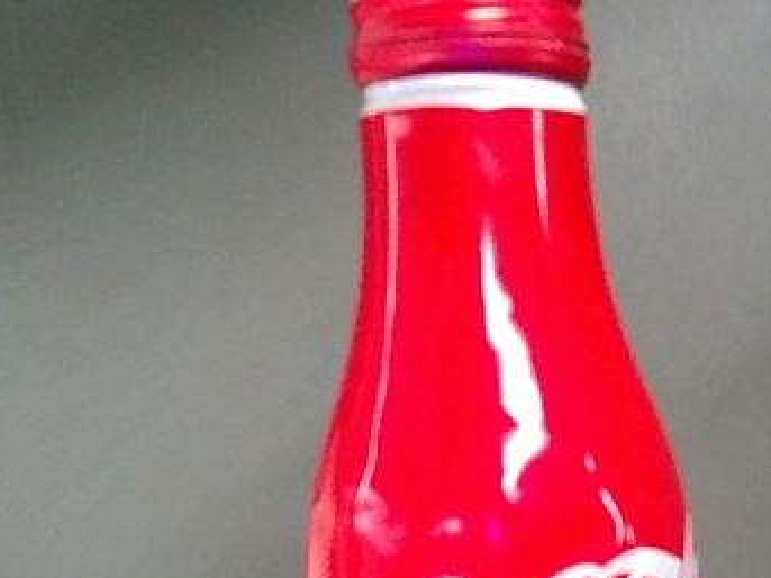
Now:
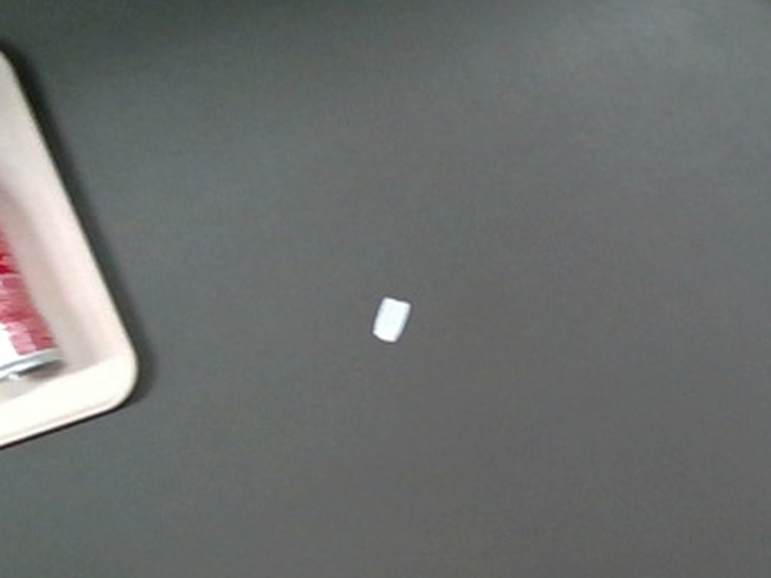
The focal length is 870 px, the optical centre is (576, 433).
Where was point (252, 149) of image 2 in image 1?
[239, 315]
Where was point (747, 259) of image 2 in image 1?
out of view
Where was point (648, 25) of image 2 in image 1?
out of view
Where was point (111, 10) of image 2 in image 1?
out of view
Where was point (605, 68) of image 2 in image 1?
out of view
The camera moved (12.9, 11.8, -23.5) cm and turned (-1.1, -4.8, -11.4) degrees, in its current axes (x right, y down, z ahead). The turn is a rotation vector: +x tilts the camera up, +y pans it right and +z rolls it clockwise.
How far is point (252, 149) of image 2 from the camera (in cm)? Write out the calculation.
Same point in image 1: (239, 315)
Lens distortion: small
Without the rotation = (239, 315) rotated by (1.1, 4.8, 11.4) degrees = (349, 246)
Shift in x = 349 - 252 = 97 px
Pixels from centre = 349 - 576 = -227 px
Depth = (focal length * move right - pixels from centre * move ahead) / shift = (870 * 12.9 - (-227) * (-23.5)) / 97 = (11223 - 5334.5) / 97 = 5888.5 / 97 = 60.7 cm
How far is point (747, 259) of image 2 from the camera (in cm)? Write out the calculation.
Same point in image 1: out of view, so can't triangulate
Estimated depth ≈ 62.2 cm
